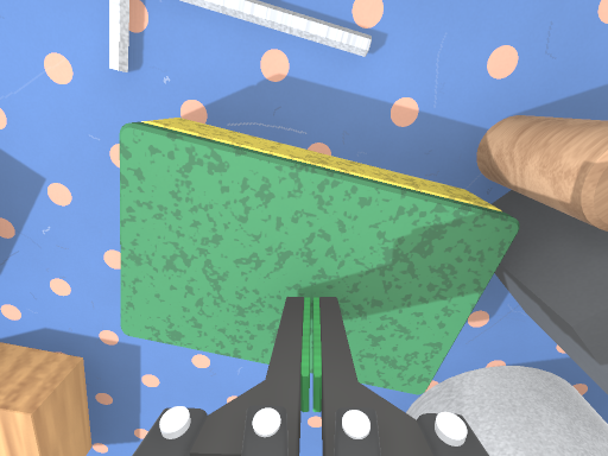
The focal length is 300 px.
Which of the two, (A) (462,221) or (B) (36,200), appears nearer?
(A) (462,221)

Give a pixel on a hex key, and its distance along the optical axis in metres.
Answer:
[246, 13], 0.082 metres

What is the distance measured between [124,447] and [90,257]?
124mm

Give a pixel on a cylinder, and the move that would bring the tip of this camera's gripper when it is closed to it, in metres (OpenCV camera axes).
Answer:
(551, 163), offset (0.054, -0.040, -0.020)

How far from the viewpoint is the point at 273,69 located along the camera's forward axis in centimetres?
9.2

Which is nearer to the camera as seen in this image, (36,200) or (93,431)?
(36,200)

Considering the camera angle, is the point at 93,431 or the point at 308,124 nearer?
the point at 308,124

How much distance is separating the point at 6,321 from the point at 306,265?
0.489 ft

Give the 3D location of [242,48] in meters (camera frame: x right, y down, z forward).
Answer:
(-0.019, -0.054, 0.090)

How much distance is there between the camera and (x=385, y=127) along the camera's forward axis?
0.319 ft

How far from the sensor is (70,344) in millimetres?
139

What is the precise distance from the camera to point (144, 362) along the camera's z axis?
142mm

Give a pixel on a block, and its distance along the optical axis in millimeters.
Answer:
(43,403), 121 millimeters

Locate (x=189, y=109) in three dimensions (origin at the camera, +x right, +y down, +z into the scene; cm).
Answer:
(-3.8, -3.9, 9.7)

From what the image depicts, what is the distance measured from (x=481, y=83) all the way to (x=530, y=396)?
0.123 meters

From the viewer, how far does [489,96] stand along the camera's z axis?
0.304ft

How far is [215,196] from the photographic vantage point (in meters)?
0.077

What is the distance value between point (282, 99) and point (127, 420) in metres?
0.182

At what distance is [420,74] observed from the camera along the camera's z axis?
0.298 feet

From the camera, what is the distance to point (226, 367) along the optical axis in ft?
0.465

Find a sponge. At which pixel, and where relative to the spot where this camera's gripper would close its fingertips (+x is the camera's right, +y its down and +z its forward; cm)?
(296,240), offset (-0.4, -2.2, -0.6)
